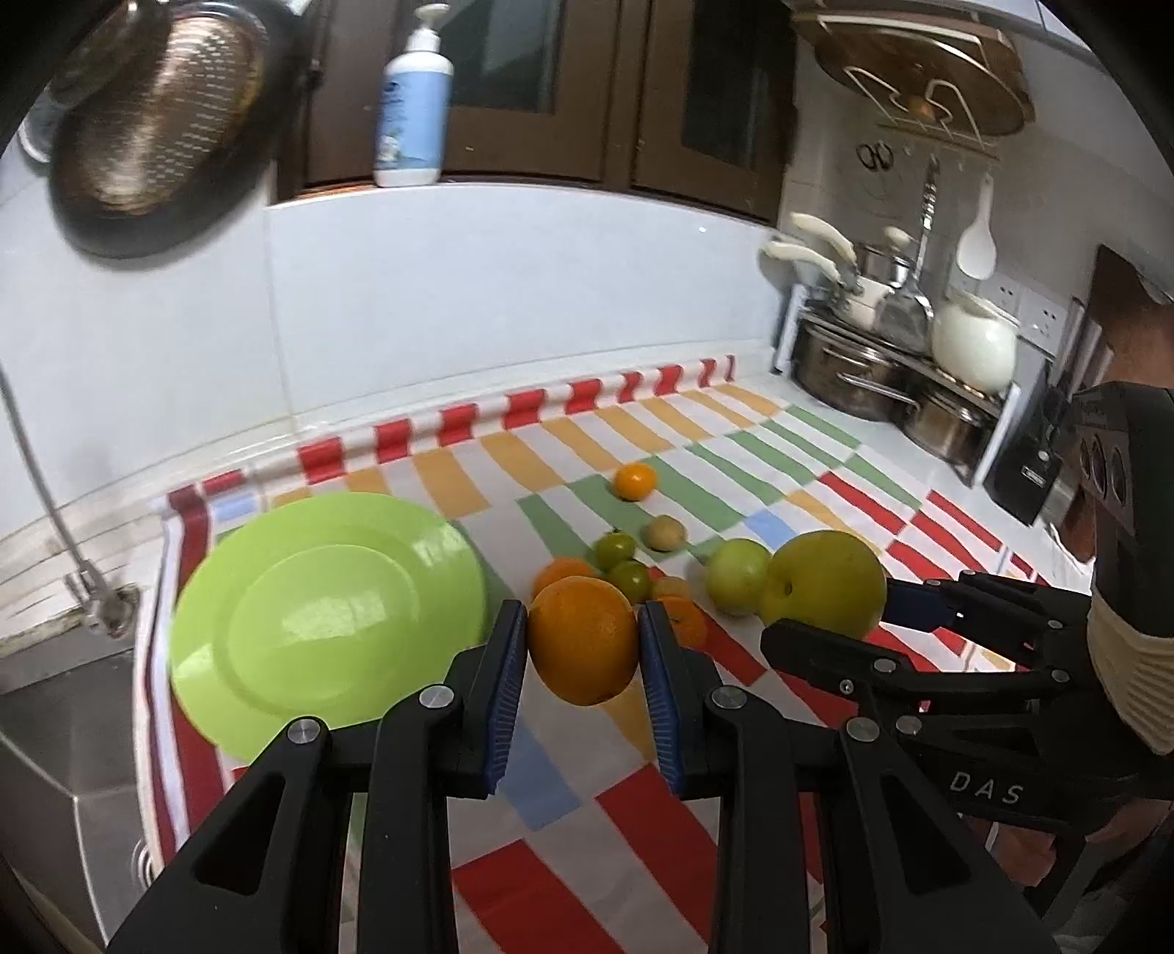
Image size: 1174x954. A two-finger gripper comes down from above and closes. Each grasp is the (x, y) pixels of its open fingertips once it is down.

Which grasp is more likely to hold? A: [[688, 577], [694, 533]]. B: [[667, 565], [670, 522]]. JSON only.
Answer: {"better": "B", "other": "slips"}

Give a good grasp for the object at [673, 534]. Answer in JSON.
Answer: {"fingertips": [[636, 534], [691, 553]]}

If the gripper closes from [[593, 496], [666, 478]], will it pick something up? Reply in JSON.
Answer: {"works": true}

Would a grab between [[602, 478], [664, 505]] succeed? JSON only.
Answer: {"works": true}

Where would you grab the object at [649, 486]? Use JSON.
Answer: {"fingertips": [[596, 475], [674, 506]]}

